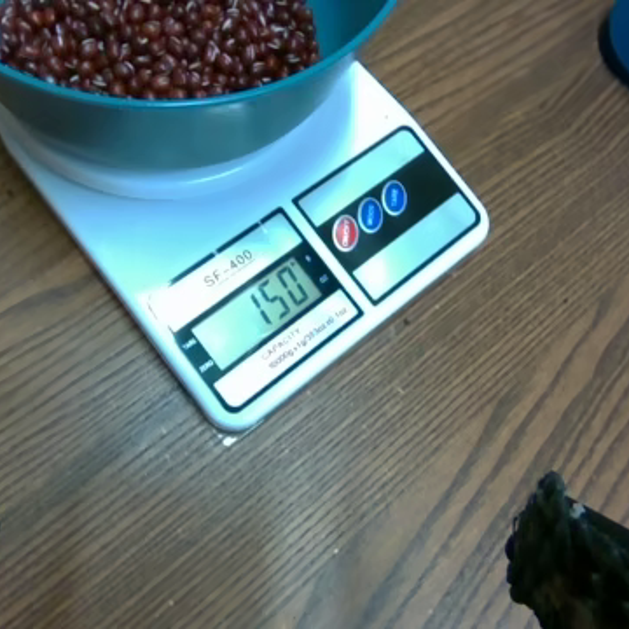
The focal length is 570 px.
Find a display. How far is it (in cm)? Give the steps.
Location: (282, 294)
Opposite edges: (206, 349), (307, 275)
Apparent size = sqrt((307 - 206)^2 + (349 - 275)^2) = 125 px
Actual size ≈ 5.1 cm
Depth = focal length * actual size / apparent size = 570 * 5.1 / 125 = 23.3 cm
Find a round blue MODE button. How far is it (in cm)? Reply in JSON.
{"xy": [393, 198], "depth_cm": 24.4}
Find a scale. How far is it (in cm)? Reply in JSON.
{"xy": [262, 254], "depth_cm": 22.8}
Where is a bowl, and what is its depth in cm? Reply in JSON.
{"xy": [123, 131], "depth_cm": 16.4}
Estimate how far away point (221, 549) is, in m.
0.210
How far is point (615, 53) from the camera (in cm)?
30.1
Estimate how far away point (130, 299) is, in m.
0.217
